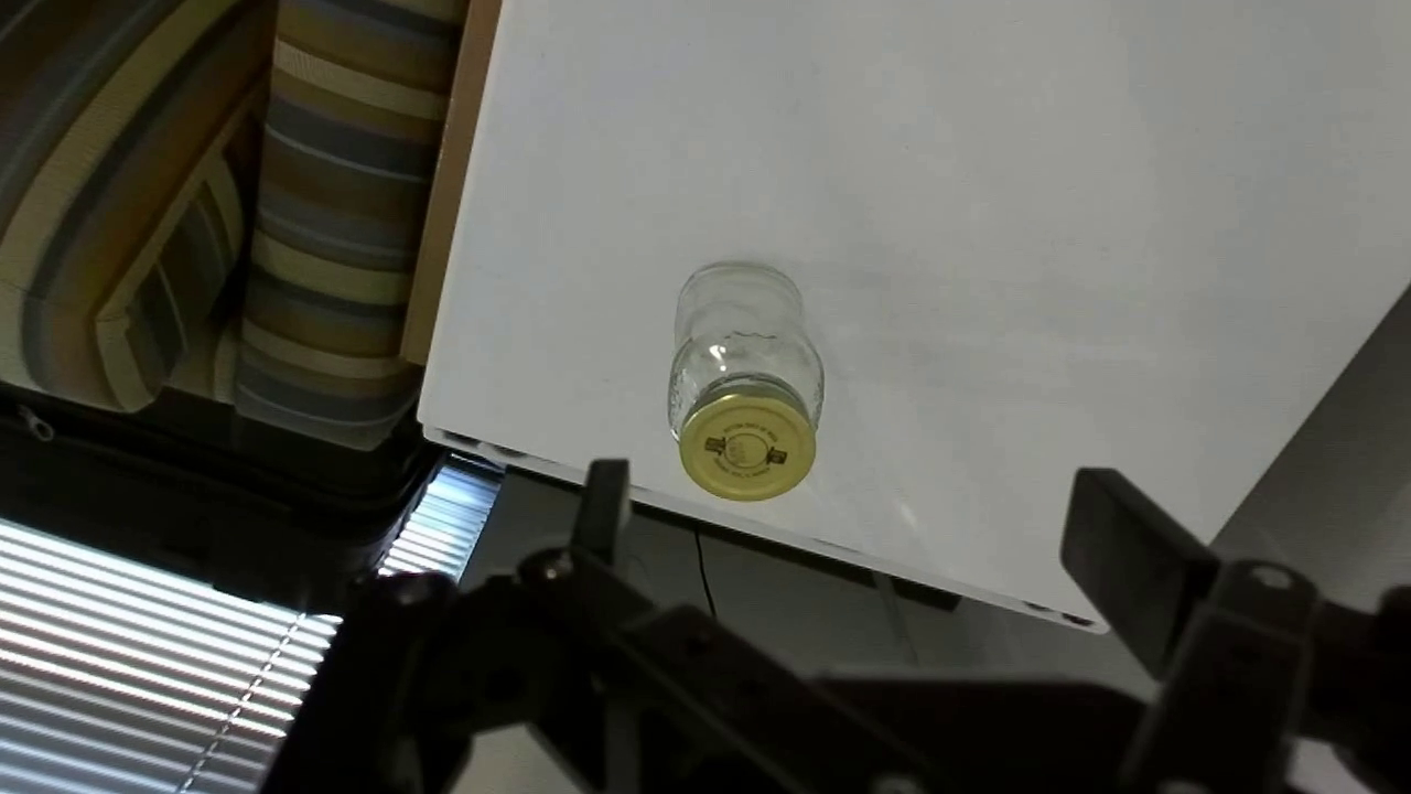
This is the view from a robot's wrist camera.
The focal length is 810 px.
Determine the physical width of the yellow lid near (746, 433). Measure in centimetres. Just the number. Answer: 6.5
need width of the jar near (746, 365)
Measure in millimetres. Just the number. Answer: 76
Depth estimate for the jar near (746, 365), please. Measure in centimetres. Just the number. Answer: 39.2
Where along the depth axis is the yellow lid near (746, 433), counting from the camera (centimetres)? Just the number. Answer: 38.3
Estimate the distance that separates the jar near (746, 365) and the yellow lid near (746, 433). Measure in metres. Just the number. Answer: 0.034
